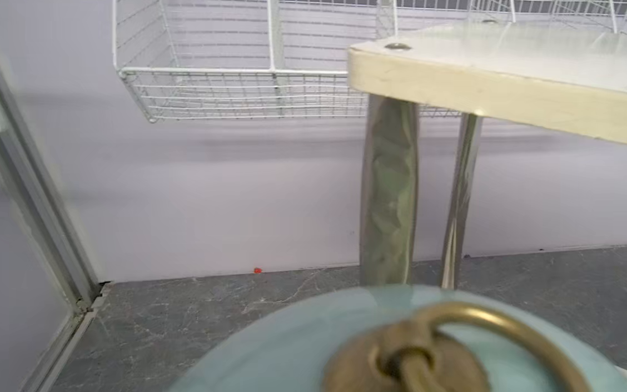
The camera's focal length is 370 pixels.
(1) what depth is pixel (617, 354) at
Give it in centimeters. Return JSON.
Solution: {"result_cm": 40.2}
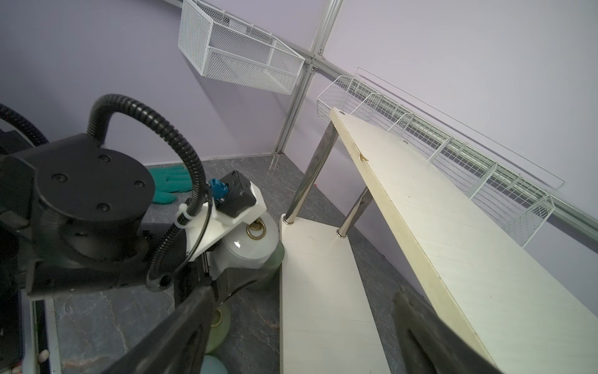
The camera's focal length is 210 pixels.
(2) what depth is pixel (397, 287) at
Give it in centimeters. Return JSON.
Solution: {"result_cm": 62.5}
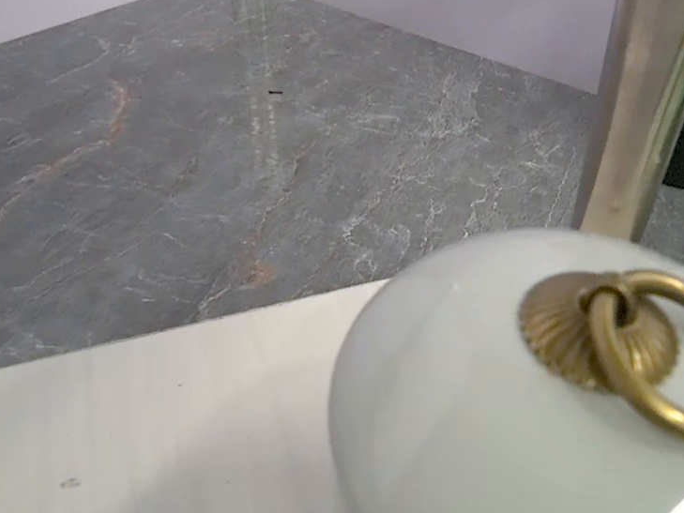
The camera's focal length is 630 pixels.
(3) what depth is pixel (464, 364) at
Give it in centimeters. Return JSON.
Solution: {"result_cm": 8.3}
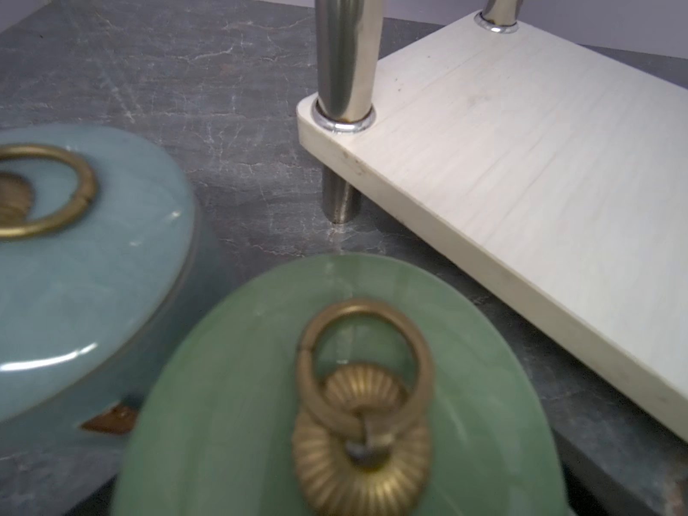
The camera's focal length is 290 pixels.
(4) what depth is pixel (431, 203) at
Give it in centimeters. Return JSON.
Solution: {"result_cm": 11.1}
